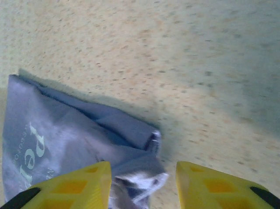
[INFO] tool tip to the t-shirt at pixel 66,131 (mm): 116
